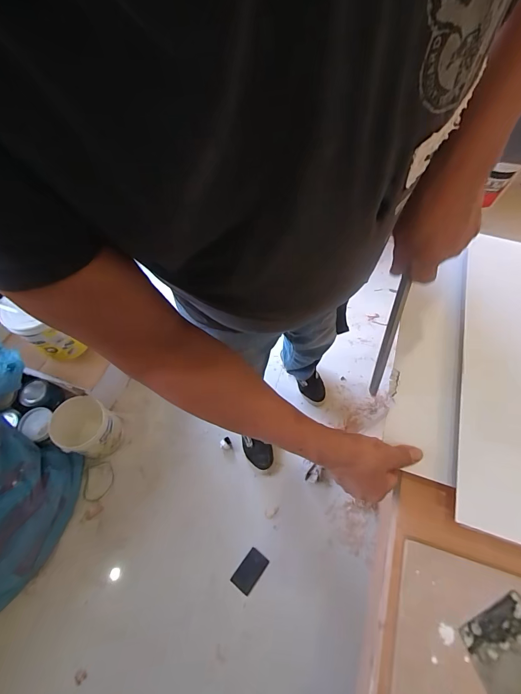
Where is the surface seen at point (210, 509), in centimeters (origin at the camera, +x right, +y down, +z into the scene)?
(-17.1, 55.5, 110.7)

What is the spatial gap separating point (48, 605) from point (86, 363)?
2.404 ft

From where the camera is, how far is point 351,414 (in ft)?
4.138

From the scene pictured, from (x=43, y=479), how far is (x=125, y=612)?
47.1 centimetres

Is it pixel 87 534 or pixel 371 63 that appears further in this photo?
pixel 87 534

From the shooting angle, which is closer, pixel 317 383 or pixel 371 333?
pixel 317 383

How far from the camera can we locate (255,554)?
1.051 meters

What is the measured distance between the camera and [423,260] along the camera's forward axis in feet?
1.167

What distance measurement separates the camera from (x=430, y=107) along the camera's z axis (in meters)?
0.191

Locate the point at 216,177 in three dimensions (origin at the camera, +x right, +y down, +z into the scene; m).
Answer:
(-0.027, -0.103, 0.198)

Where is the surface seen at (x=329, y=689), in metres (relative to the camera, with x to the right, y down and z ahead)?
(0.191, 0.945, 0.895)

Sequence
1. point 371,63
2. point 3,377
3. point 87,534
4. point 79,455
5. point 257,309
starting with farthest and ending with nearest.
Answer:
point 79,455 > point 87,534 > point 3,377 > point 257,309 > point 371,63

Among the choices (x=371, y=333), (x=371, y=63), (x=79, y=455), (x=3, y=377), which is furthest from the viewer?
(x=371, y=333)

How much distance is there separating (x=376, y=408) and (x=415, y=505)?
89.2 cm

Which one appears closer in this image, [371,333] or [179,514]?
[179,514]

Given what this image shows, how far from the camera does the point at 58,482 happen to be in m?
1.076

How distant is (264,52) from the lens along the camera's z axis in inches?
5.85

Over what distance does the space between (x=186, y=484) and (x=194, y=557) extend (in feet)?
0.720

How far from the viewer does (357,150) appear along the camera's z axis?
200mm

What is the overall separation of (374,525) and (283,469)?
1.151ft

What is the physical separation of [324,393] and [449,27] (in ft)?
3.897

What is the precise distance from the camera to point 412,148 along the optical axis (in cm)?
21.1

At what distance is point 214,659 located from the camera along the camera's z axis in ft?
3.041
